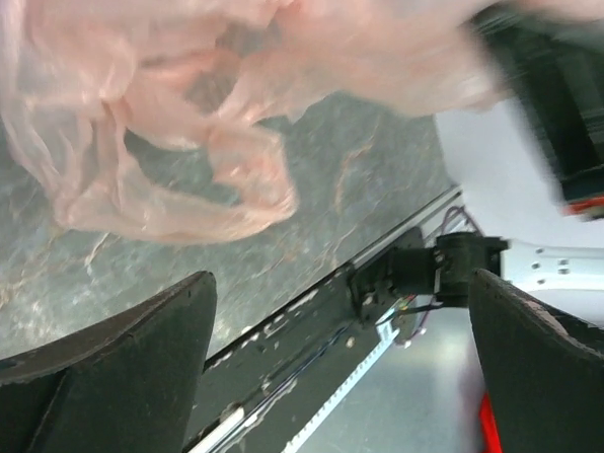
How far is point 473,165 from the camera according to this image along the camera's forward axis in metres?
0.763

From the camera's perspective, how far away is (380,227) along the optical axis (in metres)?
0.574

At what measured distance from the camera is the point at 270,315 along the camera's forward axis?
1.358 ft

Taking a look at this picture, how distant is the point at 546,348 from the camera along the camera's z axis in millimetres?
86

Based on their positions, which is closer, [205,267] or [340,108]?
[205,267]

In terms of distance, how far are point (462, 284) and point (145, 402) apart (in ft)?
1.427

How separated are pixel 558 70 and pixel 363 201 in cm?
40.0

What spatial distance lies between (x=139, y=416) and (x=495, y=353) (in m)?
0.091

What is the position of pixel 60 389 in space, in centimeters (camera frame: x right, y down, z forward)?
(-3.8, 2.6, 7.2)

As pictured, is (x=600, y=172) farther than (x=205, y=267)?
No

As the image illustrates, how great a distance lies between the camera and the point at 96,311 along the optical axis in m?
0.301

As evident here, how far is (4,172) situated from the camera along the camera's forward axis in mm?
270

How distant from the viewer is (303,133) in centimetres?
47.3

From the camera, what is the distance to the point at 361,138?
0.558 meters

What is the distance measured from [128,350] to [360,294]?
0.435 metres

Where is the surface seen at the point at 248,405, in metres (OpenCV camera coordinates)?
(-0.045, 0.156, 0.385)

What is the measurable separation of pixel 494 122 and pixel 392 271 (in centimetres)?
35.1

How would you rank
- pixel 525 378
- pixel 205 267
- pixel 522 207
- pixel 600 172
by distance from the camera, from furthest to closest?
pixel 522 207 → pixel 205 267 → pixel 600 172 → pixel 525 378

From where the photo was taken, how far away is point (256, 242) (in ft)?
1.344

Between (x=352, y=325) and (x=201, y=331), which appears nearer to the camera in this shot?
(x=201, y=331)

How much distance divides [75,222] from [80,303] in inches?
2.05

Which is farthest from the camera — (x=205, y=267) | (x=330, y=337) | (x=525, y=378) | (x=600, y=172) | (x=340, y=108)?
(x=340, y=108)

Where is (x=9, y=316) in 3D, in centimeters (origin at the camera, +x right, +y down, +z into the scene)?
(-16.6, 5.2, 26.6)
